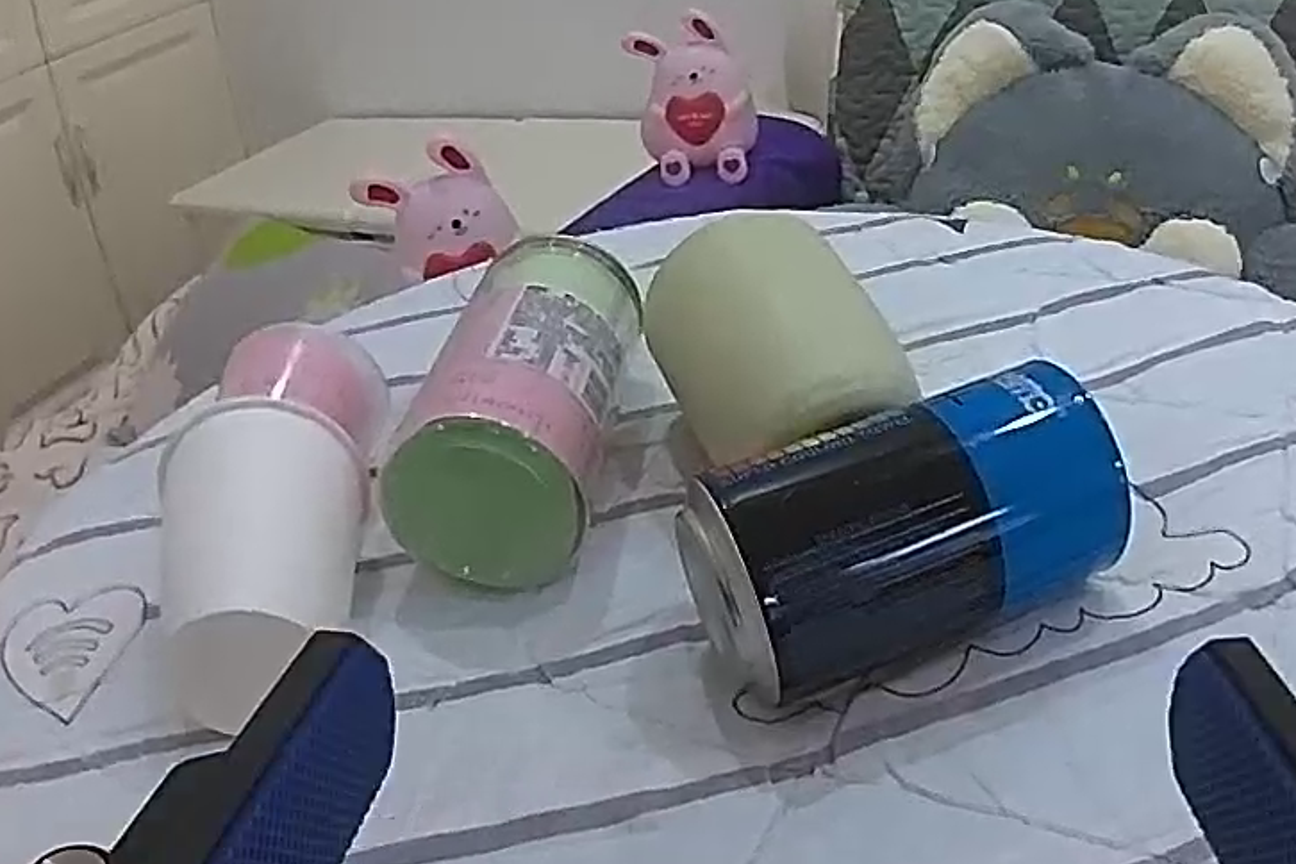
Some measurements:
[request] Suppose you list the objects from nearest to farthest relative to the camera. Is the grey cat plush listed earlier than the green lid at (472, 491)?
[reply] no
[request] If sunlight bounced off a mirror at the frosted white cup at (263, 491) and landed on the grey cat plush, which way in the frame would the reflected light travel, right or left?
[reply] right
[request] If I drag the grey cat plush straight toward the frosted white cup at (263, 491), which way does it move in the image, right or left?
[reply] left
[request] If this photo were flipped vertically, which side would the pink cup at (293, 363) be on, left or right?
[reply] left
[request] If the camera fired its flash, would the grey cat plush catch less of that light than the green lid?
[reply] yes
